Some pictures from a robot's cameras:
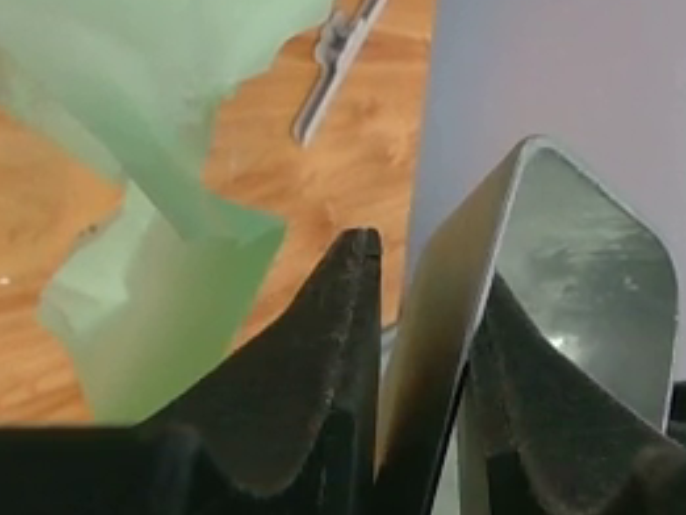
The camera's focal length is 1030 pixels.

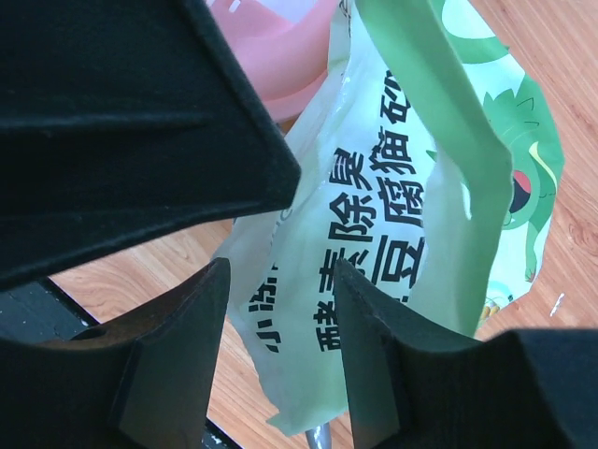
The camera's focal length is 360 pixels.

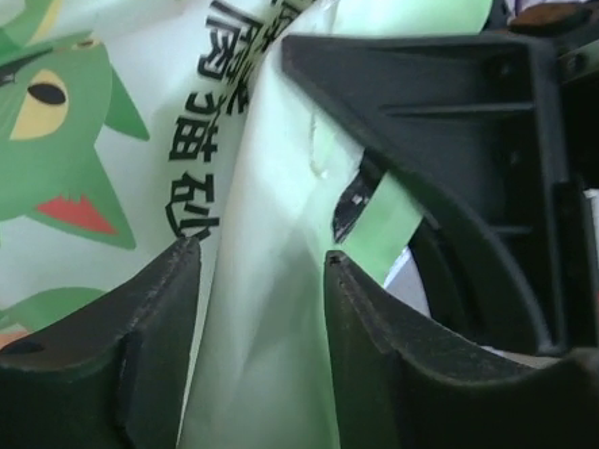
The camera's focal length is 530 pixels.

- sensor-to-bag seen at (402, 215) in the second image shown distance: 0.174 m
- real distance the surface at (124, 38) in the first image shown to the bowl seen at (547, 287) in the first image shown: 0.160 m
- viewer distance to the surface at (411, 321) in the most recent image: 0.095 m
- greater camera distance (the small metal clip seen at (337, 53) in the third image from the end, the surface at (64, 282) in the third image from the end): the small metal clip seen at (337, 53) in the third image from the end
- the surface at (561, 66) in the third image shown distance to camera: 0.171 m
